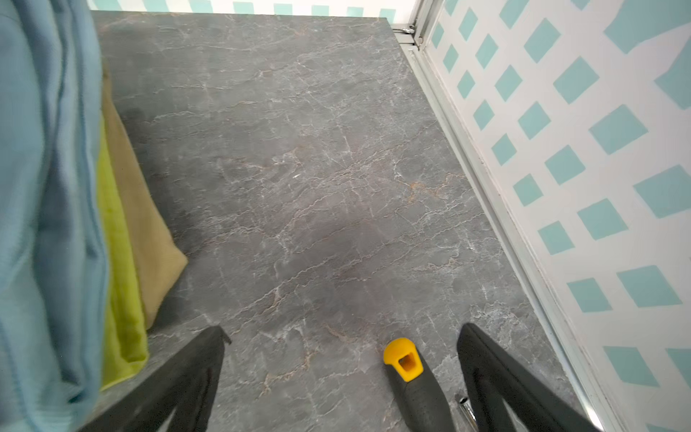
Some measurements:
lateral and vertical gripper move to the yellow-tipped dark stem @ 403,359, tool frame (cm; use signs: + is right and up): (4, -8)
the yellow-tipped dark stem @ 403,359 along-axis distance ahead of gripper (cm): 5
